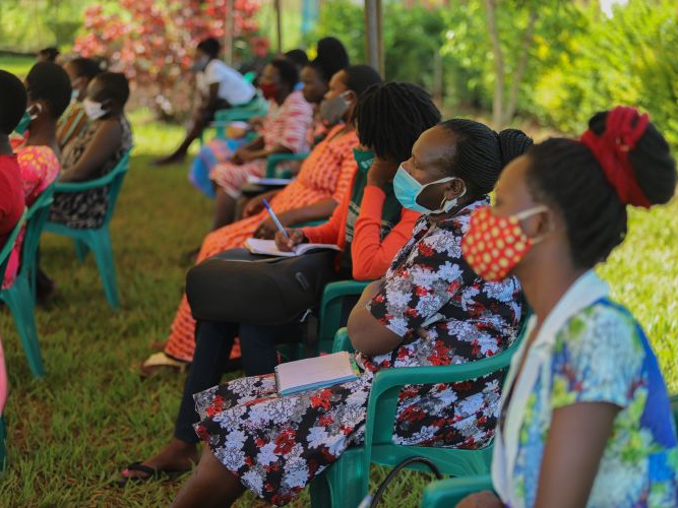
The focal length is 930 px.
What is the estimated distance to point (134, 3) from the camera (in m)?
13.2

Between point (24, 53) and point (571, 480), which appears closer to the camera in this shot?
point (571, 480)

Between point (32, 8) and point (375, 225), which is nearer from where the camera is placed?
point (375, 225)

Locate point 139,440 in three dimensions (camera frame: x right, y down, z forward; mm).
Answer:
(-758, 710, 3550)

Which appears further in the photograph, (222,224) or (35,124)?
(222,224)

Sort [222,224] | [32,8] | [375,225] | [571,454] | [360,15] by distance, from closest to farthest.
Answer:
[571,454] < [375,225] < [222,224] < [360,15] < [32,8]

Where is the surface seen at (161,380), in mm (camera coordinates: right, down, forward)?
(-786, 559, 4122)

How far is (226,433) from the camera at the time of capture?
7.76ft

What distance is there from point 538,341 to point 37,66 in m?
3.65

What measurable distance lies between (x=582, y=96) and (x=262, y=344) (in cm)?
774

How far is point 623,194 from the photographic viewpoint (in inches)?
62.2

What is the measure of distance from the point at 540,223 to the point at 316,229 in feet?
6.86

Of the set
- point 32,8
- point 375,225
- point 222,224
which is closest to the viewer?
point 375,225

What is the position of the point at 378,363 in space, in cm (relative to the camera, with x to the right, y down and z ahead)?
(10, 29, 246)

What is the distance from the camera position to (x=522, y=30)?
10.8 metres

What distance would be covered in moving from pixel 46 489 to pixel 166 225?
438 centimetres

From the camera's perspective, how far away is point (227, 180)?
6.02m

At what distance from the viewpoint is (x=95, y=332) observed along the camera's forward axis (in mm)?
4770

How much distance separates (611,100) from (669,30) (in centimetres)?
128

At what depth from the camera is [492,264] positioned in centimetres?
165

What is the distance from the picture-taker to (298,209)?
13.6 feet

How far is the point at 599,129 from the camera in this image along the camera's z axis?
1626 millimetres

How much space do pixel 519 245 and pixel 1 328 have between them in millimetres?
3708
